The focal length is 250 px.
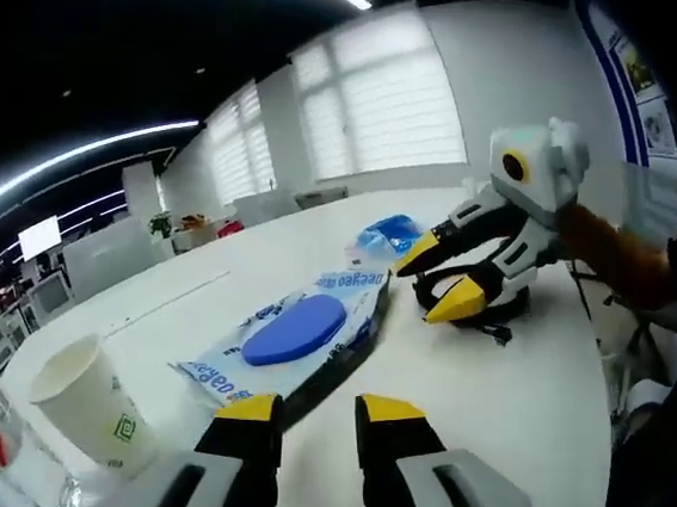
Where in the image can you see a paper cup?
(85, 402)

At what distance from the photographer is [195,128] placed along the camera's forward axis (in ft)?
13.105

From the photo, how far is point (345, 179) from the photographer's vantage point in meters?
2.675

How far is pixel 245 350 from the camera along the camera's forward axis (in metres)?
0.185

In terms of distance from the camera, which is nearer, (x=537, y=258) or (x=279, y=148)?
(x=537, y=258)

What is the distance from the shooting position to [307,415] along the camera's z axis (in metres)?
0.133

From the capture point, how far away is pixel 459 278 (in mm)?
279

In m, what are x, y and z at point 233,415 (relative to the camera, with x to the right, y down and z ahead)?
(-0.038, 0.058, 0.072)

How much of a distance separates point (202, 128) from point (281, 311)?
16.530 feet

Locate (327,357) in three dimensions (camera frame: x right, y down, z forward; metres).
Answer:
(-0.007, 0.070, 0.161)

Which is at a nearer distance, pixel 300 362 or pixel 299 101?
pixel 300 362

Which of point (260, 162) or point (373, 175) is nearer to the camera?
point (373, 175)

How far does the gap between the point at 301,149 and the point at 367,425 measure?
10.225 feet

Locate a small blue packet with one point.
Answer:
[385, 234]

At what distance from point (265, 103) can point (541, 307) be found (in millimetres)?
3625

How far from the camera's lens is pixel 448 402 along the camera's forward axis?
0.123 meters

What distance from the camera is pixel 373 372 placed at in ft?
0.536

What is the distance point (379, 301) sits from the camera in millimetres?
238

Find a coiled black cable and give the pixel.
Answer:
(506,310)

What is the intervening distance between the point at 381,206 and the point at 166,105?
3.989 meters
